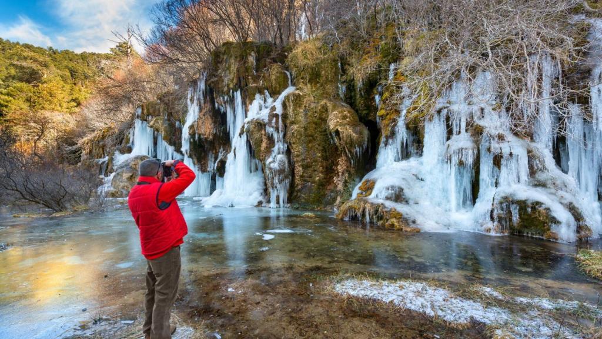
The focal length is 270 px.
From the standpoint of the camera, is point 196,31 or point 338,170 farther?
point 196,31

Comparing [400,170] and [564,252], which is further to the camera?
[400,170]

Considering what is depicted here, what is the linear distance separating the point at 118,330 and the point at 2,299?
1.94 m

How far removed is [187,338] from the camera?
2291 millimetres

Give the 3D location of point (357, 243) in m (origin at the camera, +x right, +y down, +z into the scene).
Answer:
(1.17, 1.54, 5.72)

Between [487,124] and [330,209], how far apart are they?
6.08 meters

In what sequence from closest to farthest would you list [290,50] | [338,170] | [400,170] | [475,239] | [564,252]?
[564,252], [475,239], [400,170], [338,170], [290,50]

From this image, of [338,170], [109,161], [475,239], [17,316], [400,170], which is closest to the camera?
[17,316]

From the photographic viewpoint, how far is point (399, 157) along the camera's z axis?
32.7ft

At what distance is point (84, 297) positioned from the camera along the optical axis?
318cm

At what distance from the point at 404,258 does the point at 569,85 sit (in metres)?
7.27

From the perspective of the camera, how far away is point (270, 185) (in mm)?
12086

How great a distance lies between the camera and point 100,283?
3.59 m

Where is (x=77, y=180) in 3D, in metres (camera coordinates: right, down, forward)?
(-9.41, 0.46, 11.59)

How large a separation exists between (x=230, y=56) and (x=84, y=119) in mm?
19205

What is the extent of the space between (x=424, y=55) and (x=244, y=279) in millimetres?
8124

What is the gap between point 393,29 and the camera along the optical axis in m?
11.7

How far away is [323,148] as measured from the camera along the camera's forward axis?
11.8 meters

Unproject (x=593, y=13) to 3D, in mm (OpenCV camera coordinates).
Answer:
(8397, -4481, 7887)

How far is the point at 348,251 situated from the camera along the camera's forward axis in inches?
203

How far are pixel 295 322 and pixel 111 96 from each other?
27.7m

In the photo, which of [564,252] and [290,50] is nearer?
[564,252]

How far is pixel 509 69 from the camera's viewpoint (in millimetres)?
6422
